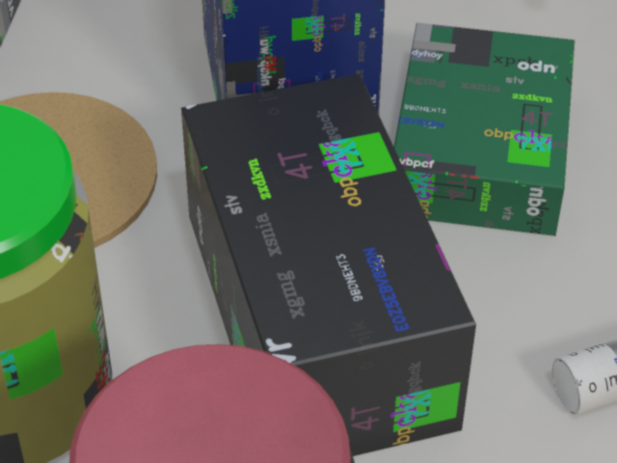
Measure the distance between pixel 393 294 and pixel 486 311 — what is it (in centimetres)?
8.5

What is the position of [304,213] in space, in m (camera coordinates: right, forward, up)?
(-0.002, 0.533, 0.006)

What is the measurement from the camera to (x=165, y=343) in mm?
572

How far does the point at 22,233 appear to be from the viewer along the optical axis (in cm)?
45.6

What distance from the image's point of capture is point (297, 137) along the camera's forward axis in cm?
55.9

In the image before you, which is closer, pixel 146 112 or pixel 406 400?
pixel 406 400

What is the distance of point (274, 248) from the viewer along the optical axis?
0.522 meters

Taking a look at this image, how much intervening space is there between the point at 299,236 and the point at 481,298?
96mm

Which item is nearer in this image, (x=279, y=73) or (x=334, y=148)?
(x=334, y=148)

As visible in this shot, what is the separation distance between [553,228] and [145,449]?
24.6 cm

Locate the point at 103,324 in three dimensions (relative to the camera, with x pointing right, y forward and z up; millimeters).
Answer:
(-70, 528, -32)

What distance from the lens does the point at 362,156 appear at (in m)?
0.553

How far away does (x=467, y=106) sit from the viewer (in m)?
0.619

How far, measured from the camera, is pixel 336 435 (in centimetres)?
41.6

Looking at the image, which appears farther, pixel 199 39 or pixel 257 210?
pixel 199 39

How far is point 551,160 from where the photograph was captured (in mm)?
598

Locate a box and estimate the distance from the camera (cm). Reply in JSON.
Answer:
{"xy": [330, 257], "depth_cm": 52.0}

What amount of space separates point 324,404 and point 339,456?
1.8 centimetres
